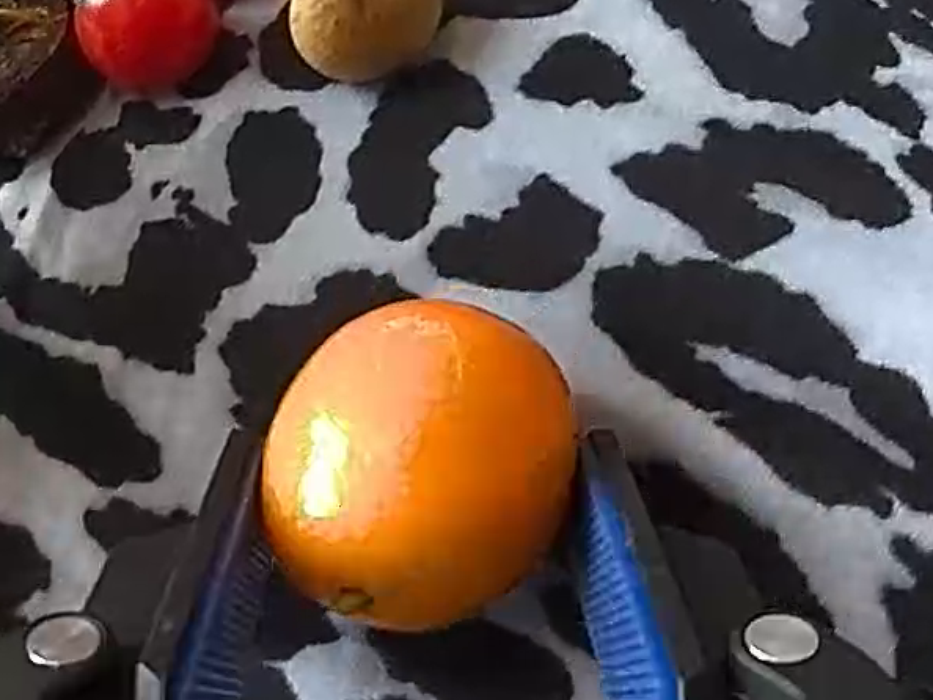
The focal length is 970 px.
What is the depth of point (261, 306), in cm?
16.2
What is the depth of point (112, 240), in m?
0.179
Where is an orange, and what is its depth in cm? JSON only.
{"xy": [420, 448], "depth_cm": 10.2}
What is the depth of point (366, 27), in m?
0.170
